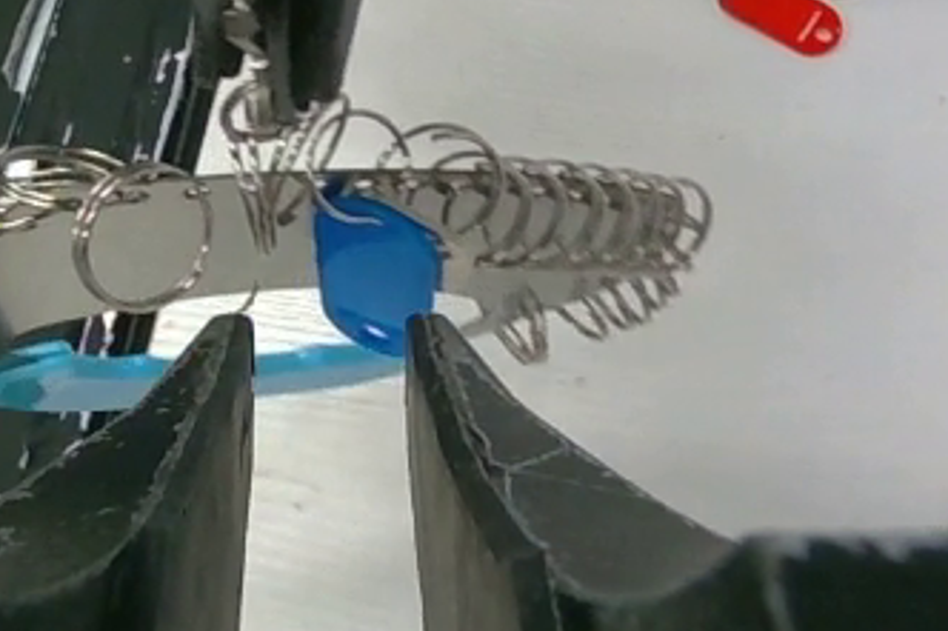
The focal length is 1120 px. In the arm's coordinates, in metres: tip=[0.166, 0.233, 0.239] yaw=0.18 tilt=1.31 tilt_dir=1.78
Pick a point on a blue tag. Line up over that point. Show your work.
Blue tag: pixel (375, 255)
Going straight down, the gripper lands at: (395, 549)
Offset right in the picture ≈ 0.005 m
Offset up in the picture ≈ 0.015 m
Picture right, in the arm's axes = (cos(yaw), sin(yaw)) = (cos(0.18), sin(0.18)) = (0.984, 0.179)
Picture up, in the arm's axes = (-sin(yaw), cos(yaw)) = (-0.179, 0.984)
Move = offset right · picture right + offset up · picture up = 0.005 · (0.984, 0.179) + 0.015 · (-0.179, 0.984) = (0.002, 0.016) m
Goal = tip + move = (0.166, 0.233) + (0.002, 0.016) = (0.168, 0.249) m
Length of the move = √(0.002² + 0.016²) = 0.016 m
Lined up before moving (within 0.02 m)? 0.016 < 0.02, so yes
